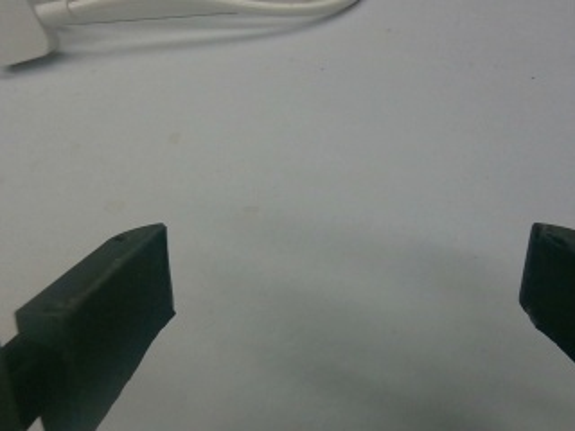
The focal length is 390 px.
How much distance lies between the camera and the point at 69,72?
0.741ft

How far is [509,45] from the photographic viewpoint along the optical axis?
0.207 meters

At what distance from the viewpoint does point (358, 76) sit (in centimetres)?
20.2

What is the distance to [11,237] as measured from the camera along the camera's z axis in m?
0.165

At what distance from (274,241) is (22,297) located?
96mm

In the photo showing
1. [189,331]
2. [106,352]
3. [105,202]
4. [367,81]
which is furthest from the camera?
[367,81]

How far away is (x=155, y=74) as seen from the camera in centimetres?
21.8

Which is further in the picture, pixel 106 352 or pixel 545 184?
pixel 545 184

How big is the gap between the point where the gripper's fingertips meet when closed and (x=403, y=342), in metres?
0.045

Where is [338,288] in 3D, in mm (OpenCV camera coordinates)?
(19, 26, 139)

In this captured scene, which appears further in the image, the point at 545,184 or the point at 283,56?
the point at 283,56

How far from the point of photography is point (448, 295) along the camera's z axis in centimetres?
13.4

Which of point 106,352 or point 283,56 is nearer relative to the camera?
point 106,352

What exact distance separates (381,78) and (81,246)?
16.0cm

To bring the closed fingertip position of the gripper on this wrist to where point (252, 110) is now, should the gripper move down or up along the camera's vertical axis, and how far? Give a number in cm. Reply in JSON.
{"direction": "up", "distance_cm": 5.8}

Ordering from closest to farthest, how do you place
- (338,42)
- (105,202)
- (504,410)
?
(504,410), (105,202), (338,42)

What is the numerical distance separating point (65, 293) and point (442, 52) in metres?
0.213

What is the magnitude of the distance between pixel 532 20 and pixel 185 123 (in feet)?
0.673

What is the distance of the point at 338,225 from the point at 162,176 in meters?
0.081

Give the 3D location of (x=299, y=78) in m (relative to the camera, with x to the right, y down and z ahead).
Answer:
(0.006, -0.072, 0.205)

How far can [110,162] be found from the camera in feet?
0.603

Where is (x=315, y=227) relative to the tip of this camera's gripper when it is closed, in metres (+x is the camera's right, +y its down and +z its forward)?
(-0.004, -0.002, 0.042)

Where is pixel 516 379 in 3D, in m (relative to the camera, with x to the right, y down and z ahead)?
(0.072, 0.051, 0.117)

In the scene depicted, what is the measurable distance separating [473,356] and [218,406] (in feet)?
0.271

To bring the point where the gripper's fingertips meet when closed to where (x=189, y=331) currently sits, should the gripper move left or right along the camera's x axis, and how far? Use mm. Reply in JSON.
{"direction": "left", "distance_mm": 48}

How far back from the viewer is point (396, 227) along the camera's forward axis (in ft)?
0.495

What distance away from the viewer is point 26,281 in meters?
0.154
